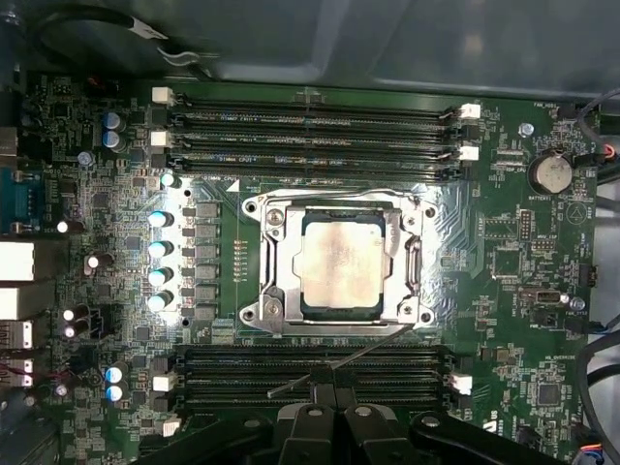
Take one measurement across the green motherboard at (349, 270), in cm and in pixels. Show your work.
Real span: about 28.1 cm
Endpoints: (70, 270), (594, 270)
Span in the image = 594 - 70 = 524 px
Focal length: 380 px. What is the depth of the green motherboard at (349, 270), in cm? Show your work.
Depth = focal length * real span / span in the image = 380 * 28.1 / 524 = 20.4 cm
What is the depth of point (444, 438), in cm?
10.3
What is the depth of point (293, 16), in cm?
14.0
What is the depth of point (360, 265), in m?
0.197
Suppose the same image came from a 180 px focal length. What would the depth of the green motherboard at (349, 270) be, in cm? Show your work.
Depth = focal length * real span / span in the image = 180 * 28.1 / 524 = 9.7 cm
